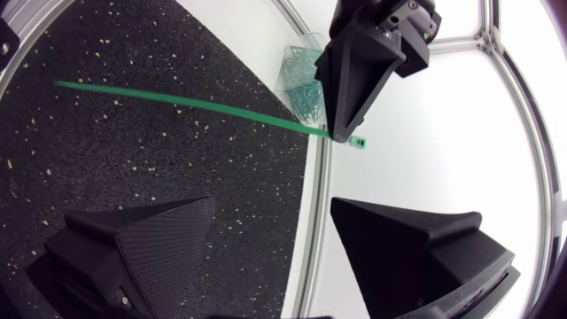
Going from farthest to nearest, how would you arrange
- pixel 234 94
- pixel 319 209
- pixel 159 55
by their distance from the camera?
1. pixel 319 209
2. pixel 234 94
3. pixel 159 55

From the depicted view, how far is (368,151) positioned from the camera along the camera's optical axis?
562mm

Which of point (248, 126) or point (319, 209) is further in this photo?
point (319, 209)

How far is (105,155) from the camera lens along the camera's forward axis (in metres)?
0.16

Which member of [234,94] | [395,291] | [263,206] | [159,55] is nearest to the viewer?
[395,291]

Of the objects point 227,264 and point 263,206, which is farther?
point 263,206

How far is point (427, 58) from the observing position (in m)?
0.14

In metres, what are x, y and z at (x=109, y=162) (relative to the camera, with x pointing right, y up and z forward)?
(-0.181, -0.014, 0.165)

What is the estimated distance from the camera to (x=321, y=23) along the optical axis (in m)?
0.61

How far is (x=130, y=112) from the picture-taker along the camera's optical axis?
191 mm

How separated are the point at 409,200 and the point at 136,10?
0.69 metres

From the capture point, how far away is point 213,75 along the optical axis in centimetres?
30.3

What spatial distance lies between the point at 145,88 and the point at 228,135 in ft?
0.50

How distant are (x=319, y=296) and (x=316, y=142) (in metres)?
0.47

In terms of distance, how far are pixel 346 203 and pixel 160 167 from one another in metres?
0.22

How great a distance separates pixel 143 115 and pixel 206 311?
0.974 ft

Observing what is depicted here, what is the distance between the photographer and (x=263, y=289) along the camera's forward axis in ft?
1.08

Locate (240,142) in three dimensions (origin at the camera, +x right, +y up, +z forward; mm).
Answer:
(-59, 12, 340)

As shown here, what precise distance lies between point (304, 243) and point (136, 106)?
49.0 centimetres

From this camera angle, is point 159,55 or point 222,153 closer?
point 159,55

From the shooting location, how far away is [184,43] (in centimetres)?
25.7

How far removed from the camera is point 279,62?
0.50m

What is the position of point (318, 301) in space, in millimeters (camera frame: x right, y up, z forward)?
(121, -426, 436)
